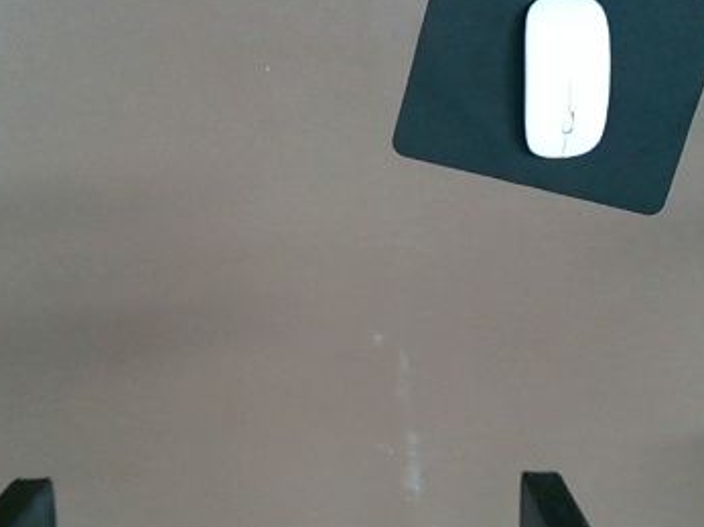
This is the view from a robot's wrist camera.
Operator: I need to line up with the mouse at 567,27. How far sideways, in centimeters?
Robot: My estimate is 16.4cm to the right.
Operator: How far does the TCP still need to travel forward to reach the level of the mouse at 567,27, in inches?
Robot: The mouse at 567,27: 15.2in.
